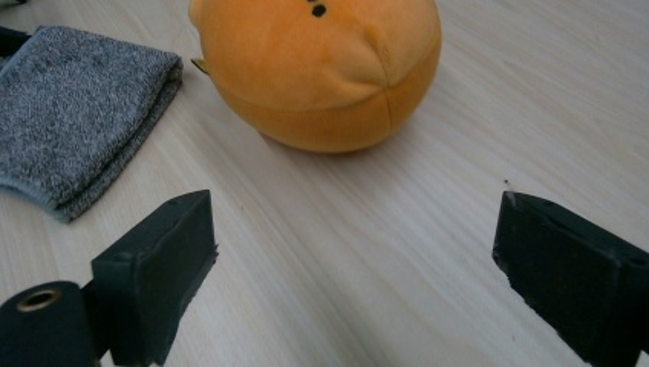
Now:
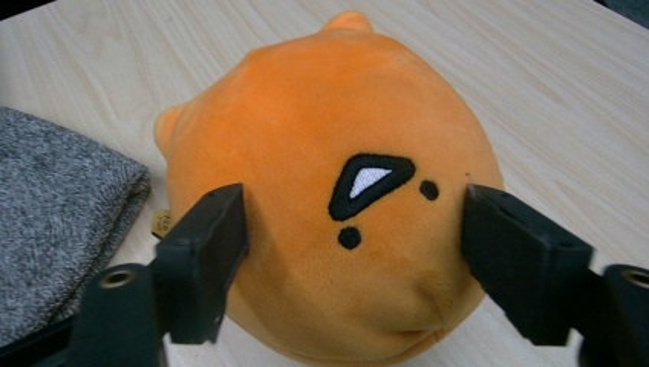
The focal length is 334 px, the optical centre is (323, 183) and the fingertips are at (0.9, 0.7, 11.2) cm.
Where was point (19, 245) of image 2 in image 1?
[87, 111]
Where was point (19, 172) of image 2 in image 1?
[81, 69]
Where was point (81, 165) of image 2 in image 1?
[131, 55]
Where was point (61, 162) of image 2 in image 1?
[114, 58]
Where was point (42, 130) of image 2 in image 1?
[97, 38]
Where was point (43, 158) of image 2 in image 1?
[99, 57]
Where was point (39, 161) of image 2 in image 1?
[96, 60]
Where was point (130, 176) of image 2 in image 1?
[169, 59]
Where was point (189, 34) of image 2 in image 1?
out of view
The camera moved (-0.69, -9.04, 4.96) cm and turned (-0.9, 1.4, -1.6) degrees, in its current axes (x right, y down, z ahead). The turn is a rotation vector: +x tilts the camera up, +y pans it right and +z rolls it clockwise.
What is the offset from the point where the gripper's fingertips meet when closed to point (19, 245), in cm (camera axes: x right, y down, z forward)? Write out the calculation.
Match in image 1: (87, 111)
Lens distortion: small
Without the rotation = (87, 111) rotated by (0.9, -1.4, 1.6) degrees = (76, 97)
Disparity in y = 97 − 245 = -148 px
Pixels from centre = 97 − 183 = -86 px
Depth = (focal length × move down − pixels from centre × move ahead) ÷ disparity = (334 × (-9.04) − (-86) × 4.96) ÷ (-148) = (-3019.36 − (-426.56)) ÷ (-148) = -2592.8 ÷ (-148) = 17.5 cm
Right of the camera ≈ -16.1 cm
Down from the camera ≈ 3.3 cm
Offset = (right, down, depth) − fingertips = (-16.1, 3.3, 17.5) − (0.9, 0.7, 11.2) = (-17.0, 2.6, 6.3) cm
Would the fingertips close on that exact spot? no
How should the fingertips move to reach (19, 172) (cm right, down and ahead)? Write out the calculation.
Match in image 1: (81, 69)
Lens distortion: small
Without the rotation = (81, 69) rotated by (0.9, -1.4, 1.6) degrees = (70, 54)
Disparity in y = 54 − 172 = -118 px
Pixels from centre = 54 − 183 = -129 px
Depth = (focal length × move down − pixels from centre × move ahead) ÷ disparity = (334 × (-9.04) − (-129) × 4.96) ÷ (-118) = (-3019.36 − (-639.84)) ÷ (-118) = -2379.52 ÷ (-118) = 20.2 cm
Right of the camera ≈ -18.6 cm
Down from the camera ≈ -0.7 cm
Offset = (right, down, depth) − fingertips = (-18.6, -0.7, 20.2) − (0.9, 0.7, 11.2) = (-19.5, -1.4, 9.0) cm
Would the fingertips close on that exact spot? no
